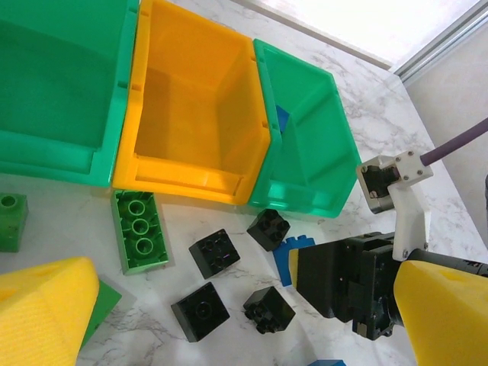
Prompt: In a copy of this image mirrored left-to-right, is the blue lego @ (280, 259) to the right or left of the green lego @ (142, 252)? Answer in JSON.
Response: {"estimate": "left"}

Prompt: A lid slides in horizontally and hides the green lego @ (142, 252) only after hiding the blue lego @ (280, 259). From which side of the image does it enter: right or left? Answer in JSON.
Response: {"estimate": "right"}

